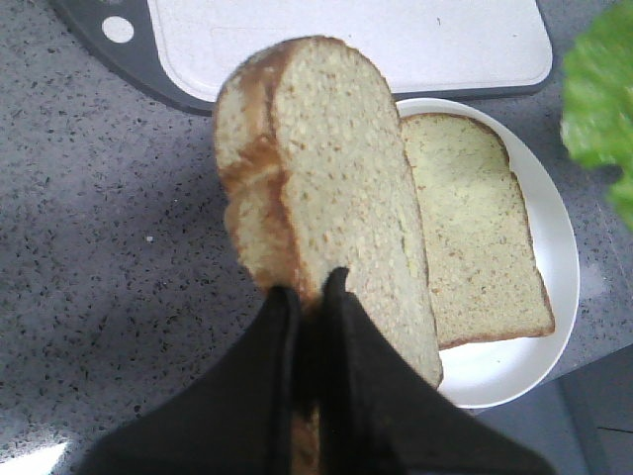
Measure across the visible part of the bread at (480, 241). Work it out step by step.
Actual size ≈ 13.8 cm
Edges: (458, 115), (498, 340)
Apparent size = √((498 - 458)² + (340 - 115)²) = 229 px
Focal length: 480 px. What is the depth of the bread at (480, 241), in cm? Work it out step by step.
Distance = focal length · actual size / apparent size = 480 · 13.8 / 229 = 28.9 cm
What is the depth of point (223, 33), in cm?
27.9
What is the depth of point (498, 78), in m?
0.355
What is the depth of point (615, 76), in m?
0.188
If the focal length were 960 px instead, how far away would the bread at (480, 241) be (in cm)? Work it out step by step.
Distance = focal length · actual size / apparent size = 960 · 13.8 / 229 = 57.9 cm
